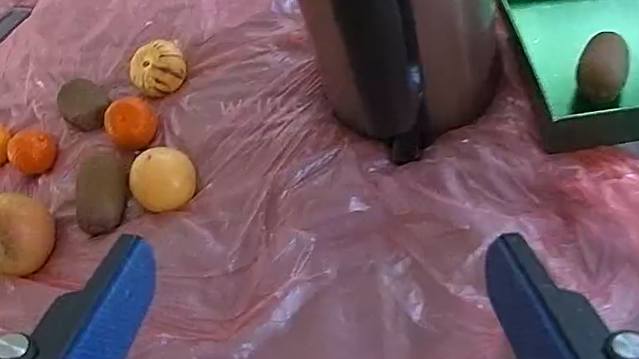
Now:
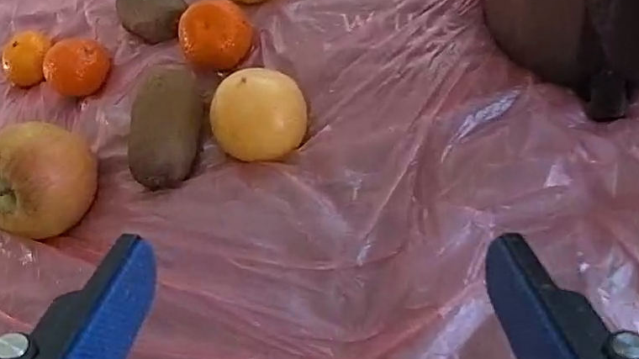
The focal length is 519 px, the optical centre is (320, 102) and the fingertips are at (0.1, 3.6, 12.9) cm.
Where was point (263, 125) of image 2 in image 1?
[165, 186]
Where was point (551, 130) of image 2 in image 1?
[354, 174]
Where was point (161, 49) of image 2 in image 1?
[93, 135]
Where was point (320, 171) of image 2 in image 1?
[204, 214]
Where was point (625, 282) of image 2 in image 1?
[403, 269]
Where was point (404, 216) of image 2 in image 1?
[257, 238]
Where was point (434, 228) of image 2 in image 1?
[275, 244]
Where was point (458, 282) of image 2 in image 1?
[287, 276]
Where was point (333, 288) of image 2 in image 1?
[213, 288]
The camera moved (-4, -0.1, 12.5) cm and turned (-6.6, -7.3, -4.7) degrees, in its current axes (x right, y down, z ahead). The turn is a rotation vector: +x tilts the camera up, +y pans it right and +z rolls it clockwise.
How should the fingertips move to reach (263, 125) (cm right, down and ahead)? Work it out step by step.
Match in image 1: (165, 186)
Lens distortion: too large to triangulate
Depth: about 26.1 cm
Right of the camera = (x - centre x) * depth / focal length = (263 - 320) * 26.1 / 519 = -2.9 cm
Down from the camera = (y - centre y) * depth / focal length = (125 - 102) * 26.1 / 519 = 1.2 cm
Offset = (right, down, depth) - fingertips = (-2.9, 1.2, 26.1) - (0.1, 3.6, 12.9) = (-3.0, -2.4, 13.2) cm
Between the fingers? no
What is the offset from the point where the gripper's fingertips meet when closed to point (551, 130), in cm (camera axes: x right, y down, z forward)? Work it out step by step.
Match in image 1: (354, 174)
Lens distortion: too large to triangulate
Depth: about 22.5 cm
Right of the camera: about 10.8 cm
Down from the camera: about 1.3 cm
Offset = (right, down, depth) - fingertips = (10.8, 1.3, 22.5) - (0.1, 3.6, 12.9) = (10.7, -2.3, 9.6) cm
Between the fingers? no
